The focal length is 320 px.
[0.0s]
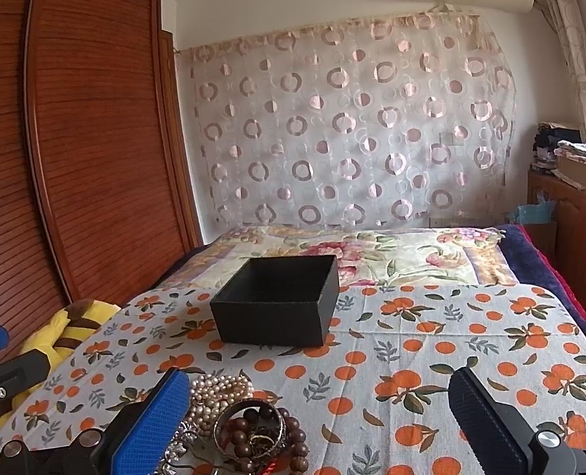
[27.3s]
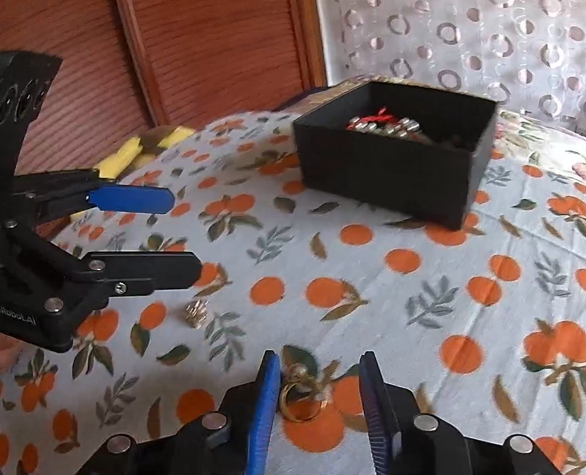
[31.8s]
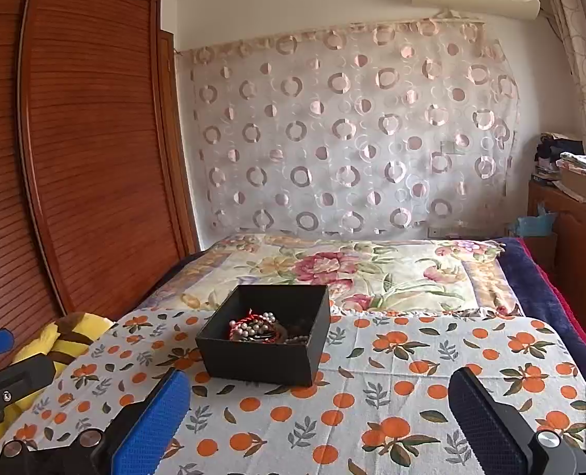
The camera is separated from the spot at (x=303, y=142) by 83.7 inches.
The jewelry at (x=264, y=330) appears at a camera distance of 15.0 inches.
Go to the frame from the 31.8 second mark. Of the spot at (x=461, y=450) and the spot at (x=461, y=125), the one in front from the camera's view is the spot at (x=461, y=450).
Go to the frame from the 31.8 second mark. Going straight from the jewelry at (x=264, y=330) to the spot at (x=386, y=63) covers 79.3 inches.
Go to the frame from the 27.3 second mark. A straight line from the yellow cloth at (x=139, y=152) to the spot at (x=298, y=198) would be 18.9 inches long.
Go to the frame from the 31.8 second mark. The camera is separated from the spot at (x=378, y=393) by 11.0 inches.
